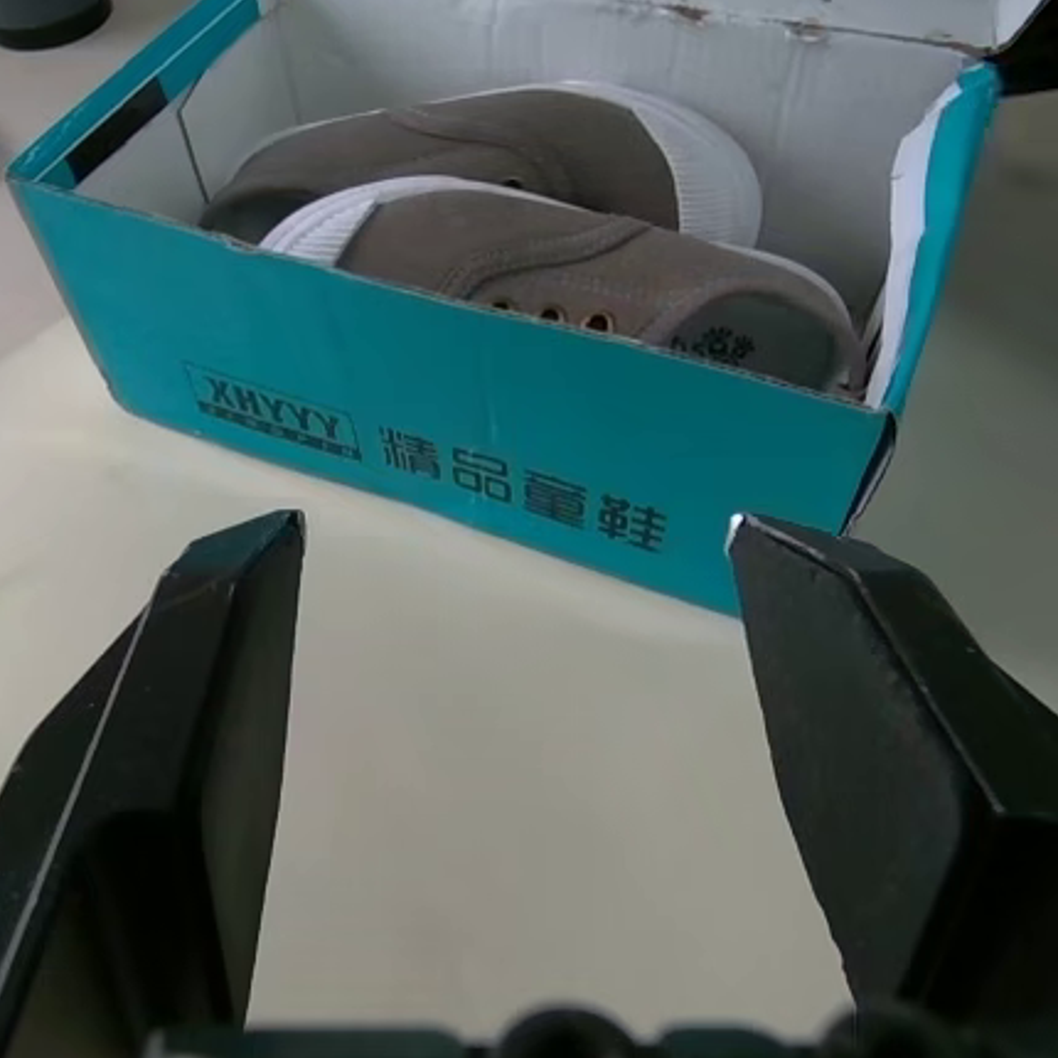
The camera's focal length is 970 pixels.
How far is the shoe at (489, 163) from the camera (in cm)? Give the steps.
True size ≈ 14.5 cm
Opposite edges: (245, 162), (751, 165)
Apparent size = √((751 - 245)² + (165 - 162)²) = 506 px
Distance from the camera = focal length · true size / apparent size = 970 · 14.5 / 506 = 27.8 cm
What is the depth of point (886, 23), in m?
0.255
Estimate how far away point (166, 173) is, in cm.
29.0
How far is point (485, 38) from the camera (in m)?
0.302
